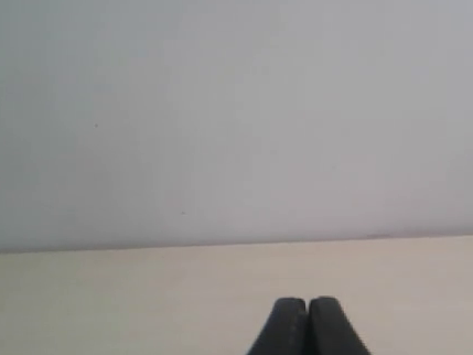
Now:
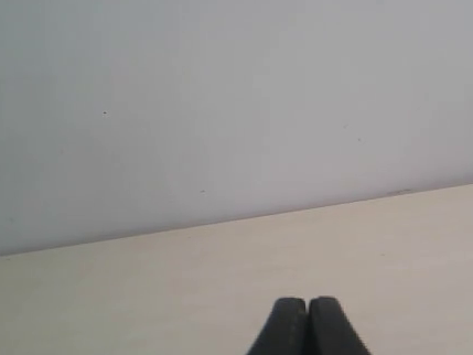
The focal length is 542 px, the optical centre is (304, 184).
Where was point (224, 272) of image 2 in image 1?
[197, 296]
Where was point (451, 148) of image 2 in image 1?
[433, 198]
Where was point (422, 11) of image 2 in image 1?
[419, 65]
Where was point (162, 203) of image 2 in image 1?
[143, 219]
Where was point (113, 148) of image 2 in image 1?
[102, 159]
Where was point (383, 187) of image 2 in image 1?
[363, 229]
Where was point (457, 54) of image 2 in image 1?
[447, 110]
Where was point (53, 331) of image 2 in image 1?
[17, 336]
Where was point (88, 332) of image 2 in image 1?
[53, 341]
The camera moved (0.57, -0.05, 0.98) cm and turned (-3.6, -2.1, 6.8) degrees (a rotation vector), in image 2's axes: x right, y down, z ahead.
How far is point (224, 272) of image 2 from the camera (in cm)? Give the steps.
In image 1: (197, 296)
Lens distortion: small
Without the rotation = (197, 296) rotated by (3.6, 2.1, -6.8) degrees = (230, 271)
Parallax in x = 230 − 224 = 6 px, too small to triangulate
Estimated depth ≈ 56.8 cm
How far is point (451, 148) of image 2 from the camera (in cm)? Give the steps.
In image 1: (433, 198)
Lens distortion: small
Without the rotation = (433, 198) rotated by (3.6, 2.1, -6.8) degrees = (453, 147)
Parallax in x = 453 − 451 = 2 px, too small to triangulate
Estimated depth ≈ 72.5 cm
